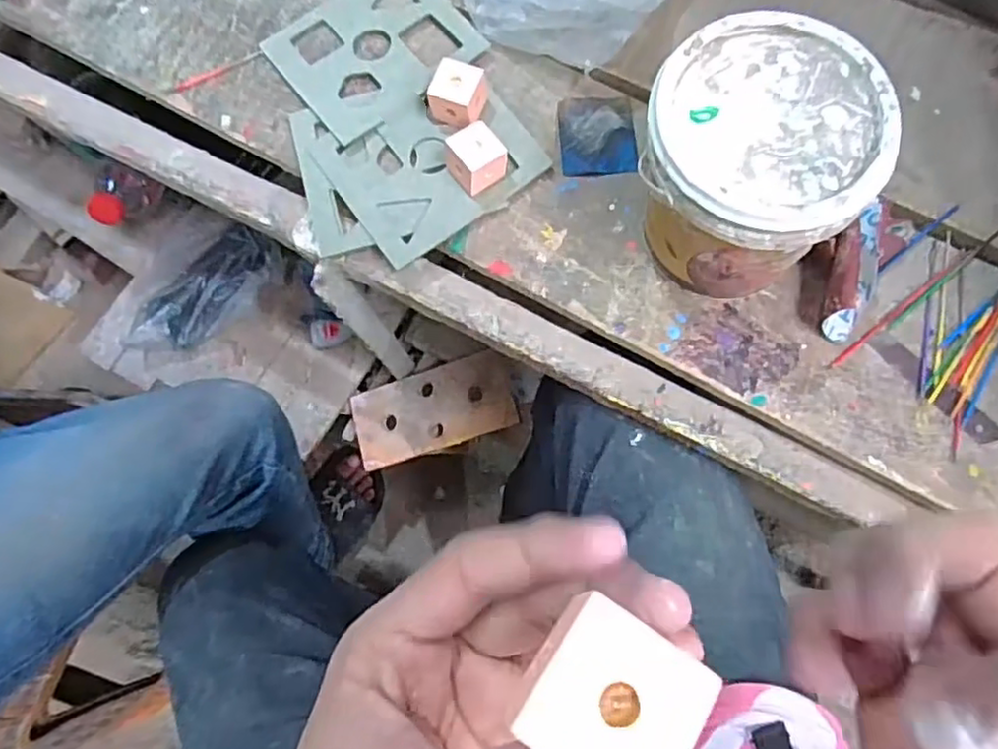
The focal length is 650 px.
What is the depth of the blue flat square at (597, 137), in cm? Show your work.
Edge pixels: (557, 136), (636, 136)
True size: about 5.8 cm
Size in pixels = 636 - 557 = 79 px
Distance from the camera = focal length * true size / size in pixels = 650 * 5.8 / 79 = 47.7 cm
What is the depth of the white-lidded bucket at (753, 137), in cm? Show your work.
Edge pixels: (744, 11), (744, 297)
True size: about 17.5 cm
Size in pixels = 297 - 11 = 286 px
Distance from the camera = focal length * true size / size in pixels = 650 * 17.5 / 286 = 39.8 cm
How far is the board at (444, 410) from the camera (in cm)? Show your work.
Edge pixels: (356, 437), (512, 384)
True size: about 18.7 cm
Size in pixels = sqrt((512 - 356)^2 + (437 - 384)^2) = 165 px
Distance from the camera = focal length * true size / size in pixels = 650 * 18.7 / 165 = 73.7 cm
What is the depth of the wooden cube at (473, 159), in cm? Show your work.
Edge pixels: (458, 130), (493, 185)
True size: about 4.5 cm
Size in pixels = sqrt((493 - 458)^2 + (185 - 130)^2) = 65 px
Distance from the camera = focal length * true size / size in pixels = 650 * 4.5 / 65 = 45.0 cm
